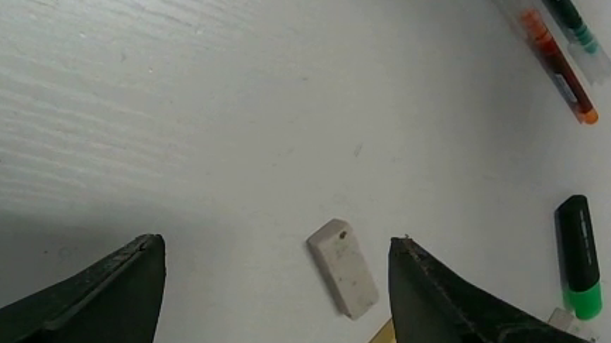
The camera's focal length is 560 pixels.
left or right from the fingertips to the grey eraser located at (335, 247): Right.
the grey eraser located at (335, 247) approach depth from the gripper tips: 68 millimetres.
